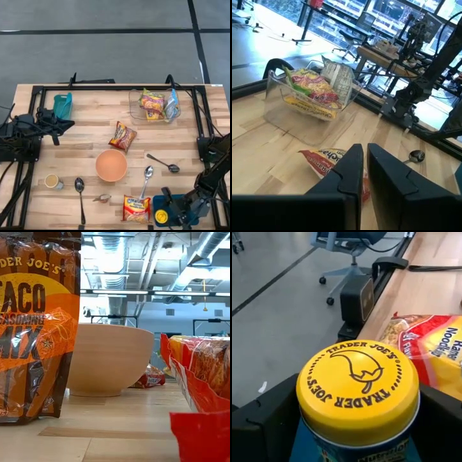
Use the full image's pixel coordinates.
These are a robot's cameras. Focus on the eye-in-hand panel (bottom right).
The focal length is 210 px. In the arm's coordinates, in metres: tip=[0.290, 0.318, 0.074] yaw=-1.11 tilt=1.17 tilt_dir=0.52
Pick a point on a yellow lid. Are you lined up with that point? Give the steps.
Yellow lid: pixel (358, 391)
Spot straight below the gripper: (352, 383)
Gap right in the image ≈ 0.002 m
Gap up in the image ≈ -0.025 m
Image right, in the arm's axes = (cos(yaw), sin(yaw)) = (cos(-1.11), sin(-1.11)) = (0.445, -0.896)
Image up, in the arm's axes = (-sin(yaw), cos(yaw)) = (0.896, 0.445)
Move = gap right · image right + gap up · image up = 0.002 · (0.445, -0.896) + (-0.025) · (0.896, 0.445) = (-0.022, -0.013) m
Target = tip + move = (0.290, 0.318) + (-0.022, -0.013) = (0.268, 0.305) m
Distance to move = √((-0.022)² + (-0.013)²) = 0.026 m
Lined up (within 0.02 m)? 0.026 ≥ 0.02, so no
